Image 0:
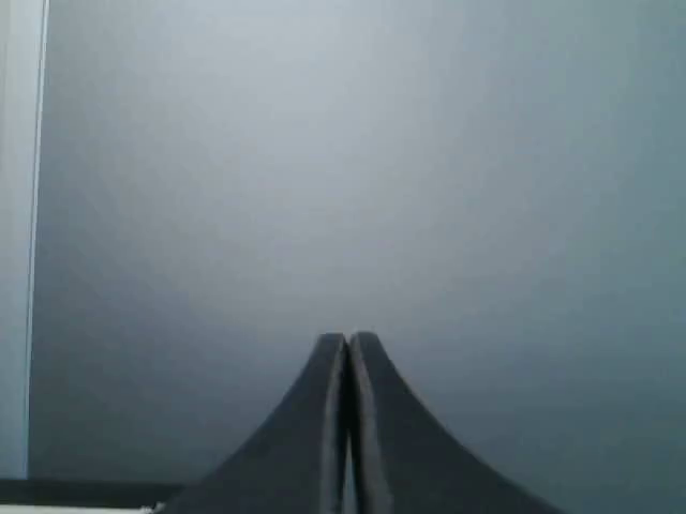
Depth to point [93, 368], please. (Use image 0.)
About 41.4 inches
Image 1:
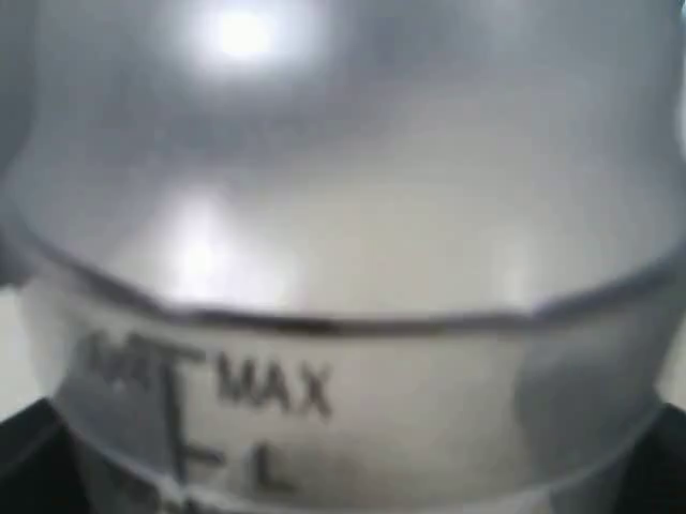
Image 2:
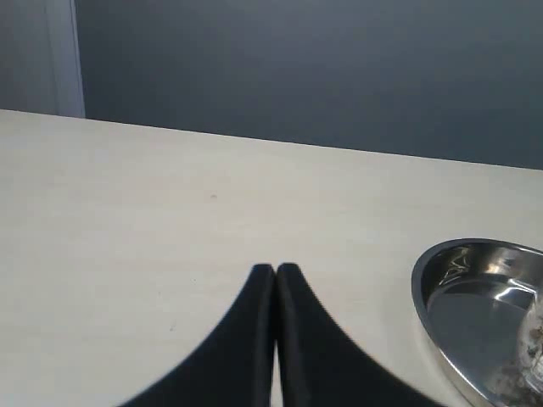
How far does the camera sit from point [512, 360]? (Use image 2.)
About 14.4 inches
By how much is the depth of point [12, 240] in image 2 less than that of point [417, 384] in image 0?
26.1 inches
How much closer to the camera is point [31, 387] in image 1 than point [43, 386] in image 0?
25.0 inches
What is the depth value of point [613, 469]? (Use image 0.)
About 44.9 inches
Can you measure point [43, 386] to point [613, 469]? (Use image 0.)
About 46.8 inches
